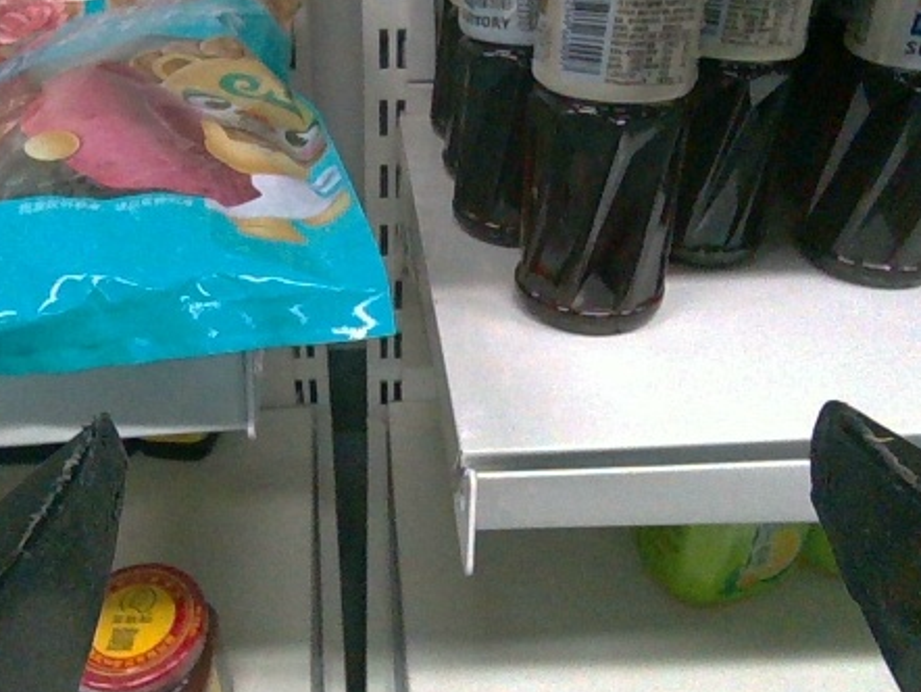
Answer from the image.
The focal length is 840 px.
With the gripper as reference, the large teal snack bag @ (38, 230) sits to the left.
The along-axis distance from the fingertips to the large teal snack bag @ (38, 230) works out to 13.8 cm.
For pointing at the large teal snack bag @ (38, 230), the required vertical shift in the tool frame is down.
